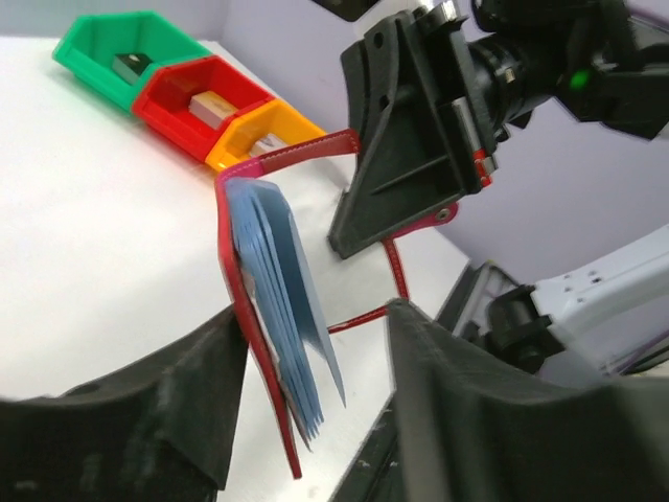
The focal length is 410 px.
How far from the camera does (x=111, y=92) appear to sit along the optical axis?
546mm

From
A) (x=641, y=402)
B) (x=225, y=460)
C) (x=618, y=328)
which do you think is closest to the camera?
(x=641, y=402)

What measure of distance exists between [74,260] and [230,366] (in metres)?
0.368

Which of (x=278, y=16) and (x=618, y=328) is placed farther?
(x=278, y=16)

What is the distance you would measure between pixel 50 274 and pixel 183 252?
13.0cm

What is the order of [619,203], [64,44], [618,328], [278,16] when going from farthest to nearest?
[278,16] > [618,328] > [619,203] > [64,44]

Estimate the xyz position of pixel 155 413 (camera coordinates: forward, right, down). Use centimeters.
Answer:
(6.4, -2.9, 2.5)

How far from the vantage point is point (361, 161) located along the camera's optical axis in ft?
0.692

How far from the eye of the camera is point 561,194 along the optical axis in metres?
0.700

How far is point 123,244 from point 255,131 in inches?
11.00

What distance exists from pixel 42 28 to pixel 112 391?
753mm

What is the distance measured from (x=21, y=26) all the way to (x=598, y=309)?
83.1cm

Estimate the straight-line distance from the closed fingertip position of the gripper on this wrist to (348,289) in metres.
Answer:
0.064

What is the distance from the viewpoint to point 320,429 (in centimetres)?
40.7

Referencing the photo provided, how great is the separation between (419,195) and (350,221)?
46mm

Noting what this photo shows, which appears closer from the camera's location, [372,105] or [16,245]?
[372,105]

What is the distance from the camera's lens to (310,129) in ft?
2.164

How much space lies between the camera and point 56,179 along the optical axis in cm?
44.7

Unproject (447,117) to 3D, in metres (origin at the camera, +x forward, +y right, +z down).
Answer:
(0.213, 0.058, -0.072)

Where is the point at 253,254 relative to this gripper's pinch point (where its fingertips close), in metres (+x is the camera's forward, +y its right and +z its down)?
(-0.016, -0.021, -0.019)

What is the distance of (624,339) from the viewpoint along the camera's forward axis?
0.722 meters

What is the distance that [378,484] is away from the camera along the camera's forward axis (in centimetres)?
39.8

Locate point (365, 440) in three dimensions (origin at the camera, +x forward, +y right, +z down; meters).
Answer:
(0.423, 0.029, 0.192)

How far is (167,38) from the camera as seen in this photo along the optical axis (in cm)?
65.1

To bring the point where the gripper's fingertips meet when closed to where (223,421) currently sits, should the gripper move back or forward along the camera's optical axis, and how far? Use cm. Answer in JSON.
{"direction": "back", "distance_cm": 4.9}

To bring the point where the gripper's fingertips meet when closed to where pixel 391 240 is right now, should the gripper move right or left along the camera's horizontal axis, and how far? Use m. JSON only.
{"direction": "right", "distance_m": 0.036}
